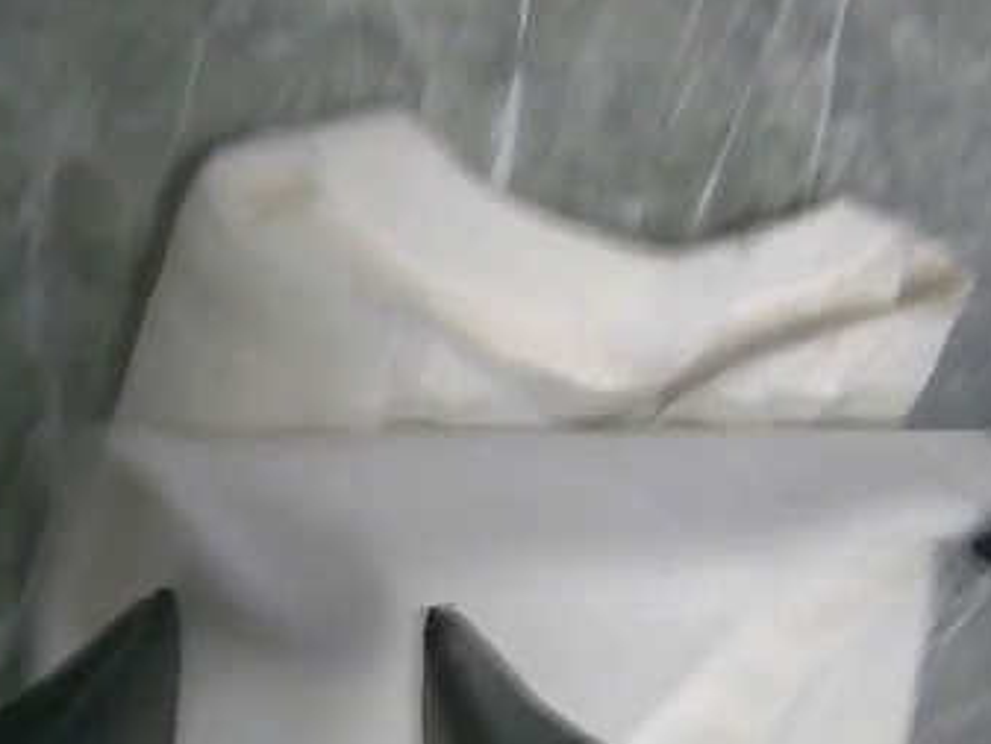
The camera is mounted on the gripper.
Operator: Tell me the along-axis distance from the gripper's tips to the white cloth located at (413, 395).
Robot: Roughly 7.6 centimeters.
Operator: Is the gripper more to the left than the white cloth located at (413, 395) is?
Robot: Yep.
